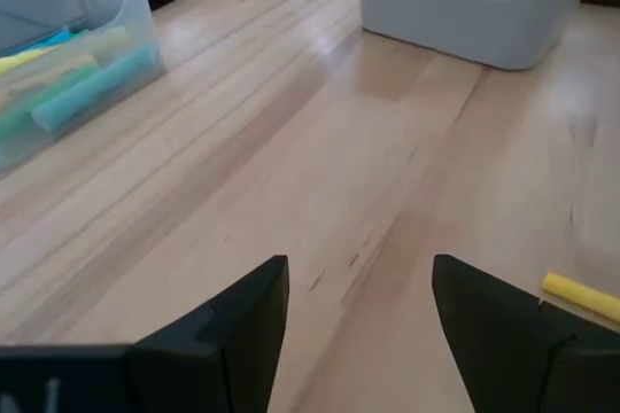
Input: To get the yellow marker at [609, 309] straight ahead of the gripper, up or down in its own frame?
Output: Down.
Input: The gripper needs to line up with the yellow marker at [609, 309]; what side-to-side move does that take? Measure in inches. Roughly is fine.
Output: Right by 5 inches.
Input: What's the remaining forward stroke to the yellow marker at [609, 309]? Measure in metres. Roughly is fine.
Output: 0.05 metres.
